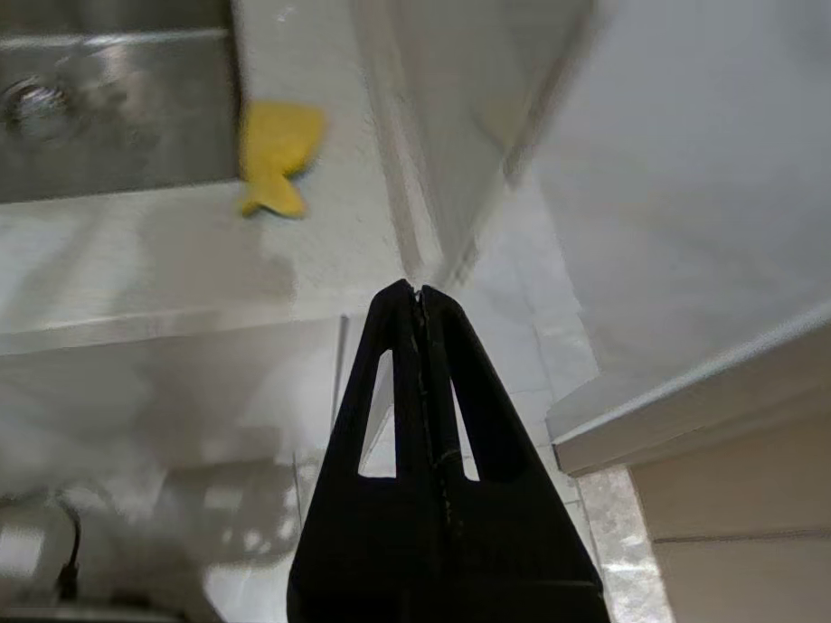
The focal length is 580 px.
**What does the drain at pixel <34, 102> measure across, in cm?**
8.5 centimetres.

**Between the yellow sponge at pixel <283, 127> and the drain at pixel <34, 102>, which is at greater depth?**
The drain.

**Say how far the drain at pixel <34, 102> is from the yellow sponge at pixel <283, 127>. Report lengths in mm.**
444 millimetres.

